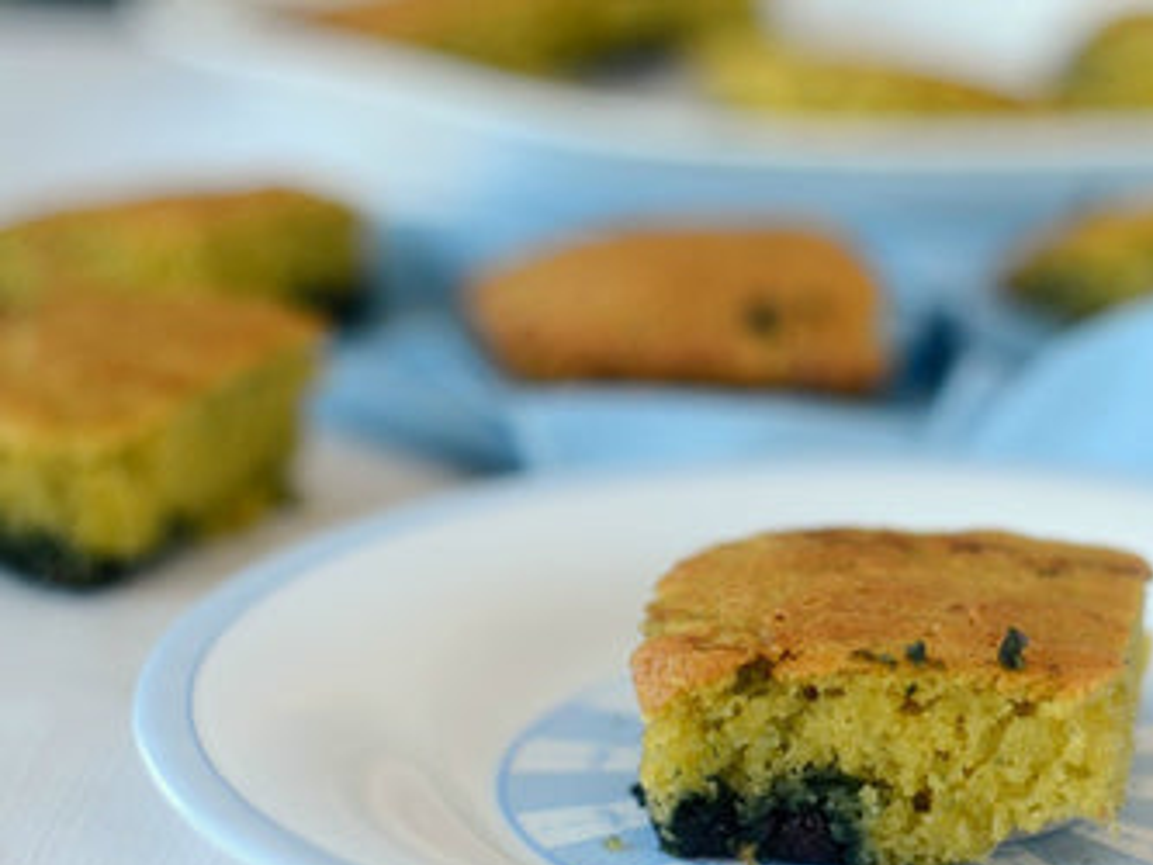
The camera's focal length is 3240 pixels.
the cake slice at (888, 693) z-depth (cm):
34.4
